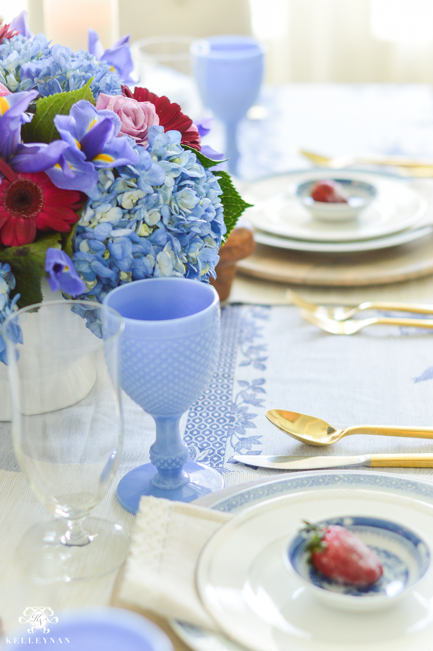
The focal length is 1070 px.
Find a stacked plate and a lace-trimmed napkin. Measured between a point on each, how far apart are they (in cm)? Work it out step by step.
Stacked plate: pixel (336, 236), depth: about 124.5 cm
Lace-trimmed napkin: pixel (169, 558), depth: about 70.0 cm
Gap across the image: about 30.7 cm
Depth gap = 124.5 - 70.0 = 54.5 cm
Straight-line distance = sqrt(gap across the image^2 + depth gap^2) = sqrt(30.7^2 + 54.5^2) = 62.6 cm
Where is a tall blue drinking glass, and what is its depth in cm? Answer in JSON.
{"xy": [166, 378], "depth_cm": 75.3}
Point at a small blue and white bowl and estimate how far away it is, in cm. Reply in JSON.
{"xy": [389, 552], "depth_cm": 69.4}
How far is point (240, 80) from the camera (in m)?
1.410
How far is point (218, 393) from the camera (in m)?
0.985
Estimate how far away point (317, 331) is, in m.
1.106
